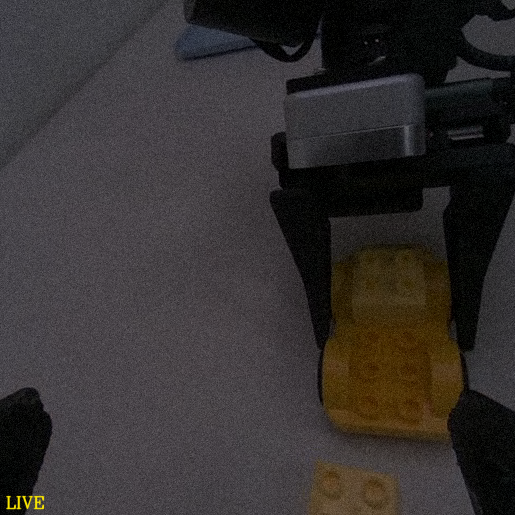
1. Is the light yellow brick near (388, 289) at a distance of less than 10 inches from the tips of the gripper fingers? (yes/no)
Yes.
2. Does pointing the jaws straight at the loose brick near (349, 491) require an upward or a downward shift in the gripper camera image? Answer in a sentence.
It's down.
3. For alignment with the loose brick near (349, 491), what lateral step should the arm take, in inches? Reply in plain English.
Roughly 1.5 inches to the right for the loose brick near (349, 491).
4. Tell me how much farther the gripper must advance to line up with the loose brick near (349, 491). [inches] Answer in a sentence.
The loose brick near (349, 491) is 1.3 inches ahead.
